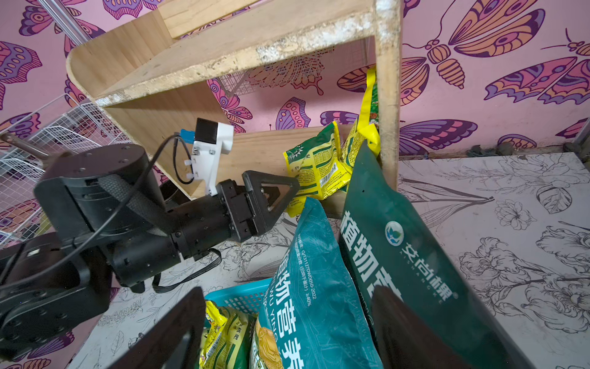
closest to fingertips between the barcode at <324, 180> and the teal soil bag at <394, 255>: The teal soil bag.
